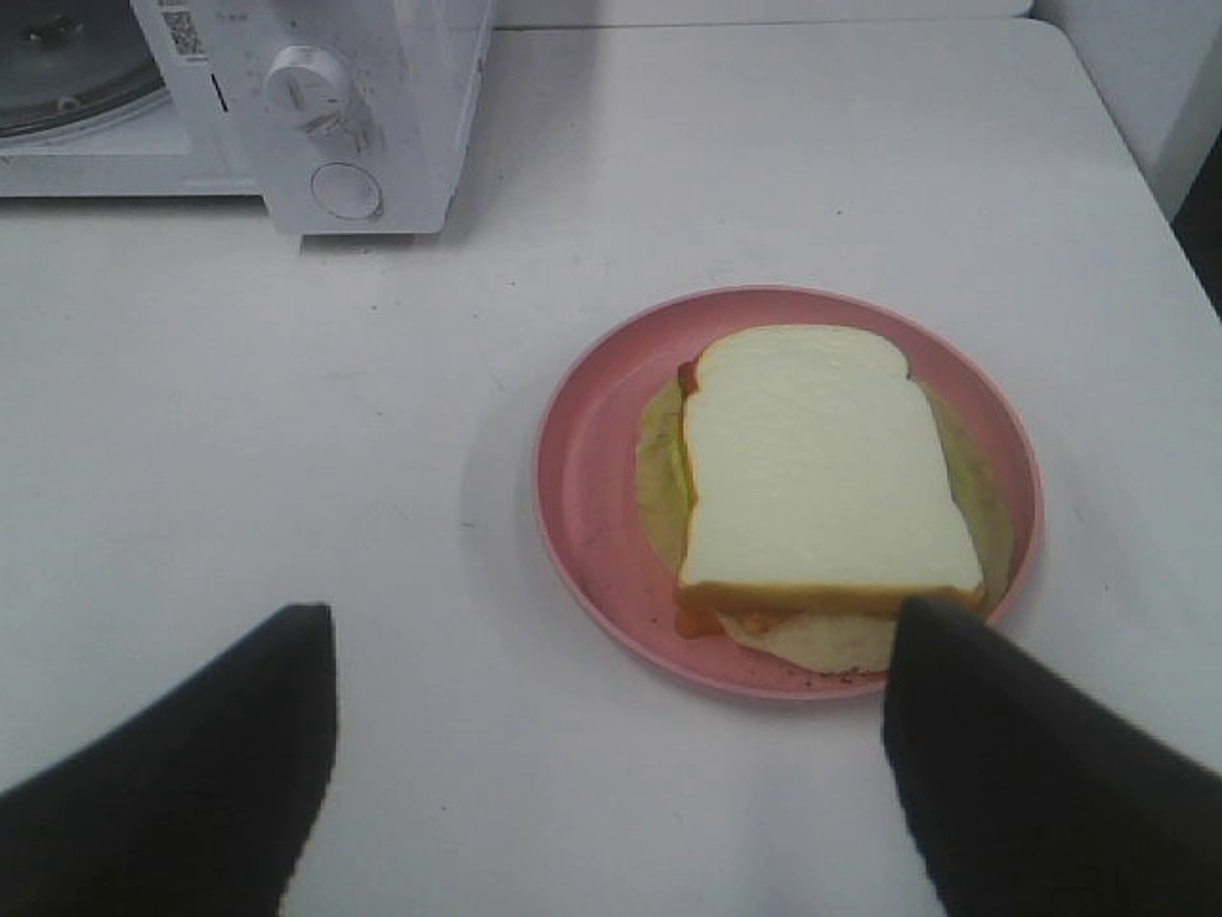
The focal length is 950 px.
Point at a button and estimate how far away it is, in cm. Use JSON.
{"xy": [346, 190], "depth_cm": 50.1}
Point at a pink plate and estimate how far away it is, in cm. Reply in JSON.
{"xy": [604, 558], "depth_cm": 40.3}
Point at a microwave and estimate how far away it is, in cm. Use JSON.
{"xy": [319, 106], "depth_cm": 44.5}
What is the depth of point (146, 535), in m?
0.425
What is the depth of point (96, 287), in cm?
53.0
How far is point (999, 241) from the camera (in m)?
0.530
